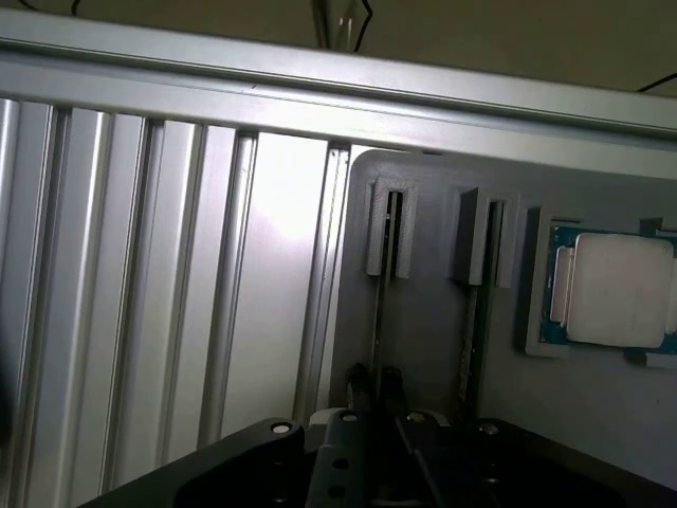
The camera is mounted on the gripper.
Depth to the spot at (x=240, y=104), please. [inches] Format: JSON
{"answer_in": 6.9}
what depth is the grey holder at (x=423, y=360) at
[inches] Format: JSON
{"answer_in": 6.8}
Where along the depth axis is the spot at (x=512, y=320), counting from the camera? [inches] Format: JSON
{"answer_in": 6.7}
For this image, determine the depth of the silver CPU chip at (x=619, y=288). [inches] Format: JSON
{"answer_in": 6.2}
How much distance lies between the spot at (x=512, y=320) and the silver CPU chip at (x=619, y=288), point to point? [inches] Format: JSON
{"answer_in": 1.6}
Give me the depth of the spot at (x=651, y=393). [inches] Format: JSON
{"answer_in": 6.7}
